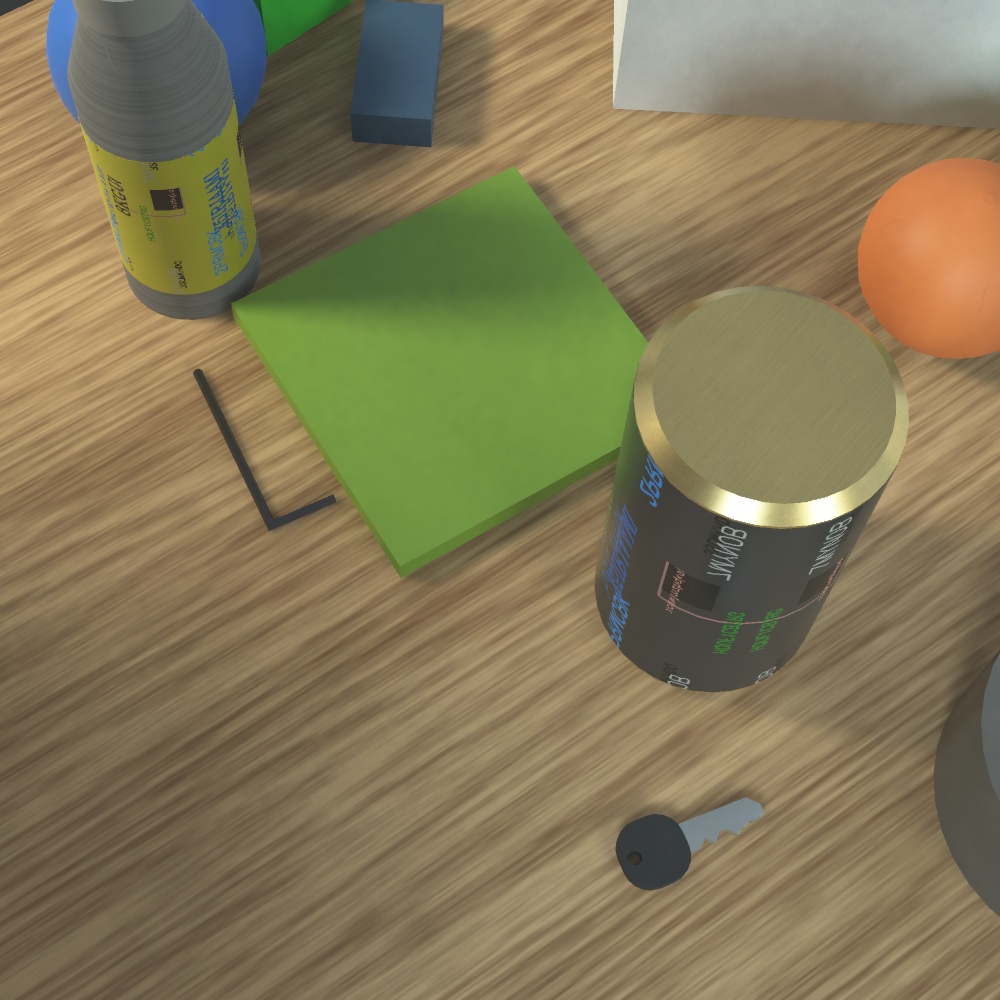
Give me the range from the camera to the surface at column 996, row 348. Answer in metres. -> 0.522
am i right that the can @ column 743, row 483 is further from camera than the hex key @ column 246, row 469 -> No.
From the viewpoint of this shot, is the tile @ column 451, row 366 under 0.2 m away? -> No.
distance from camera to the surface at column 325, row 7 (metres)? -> 0.596
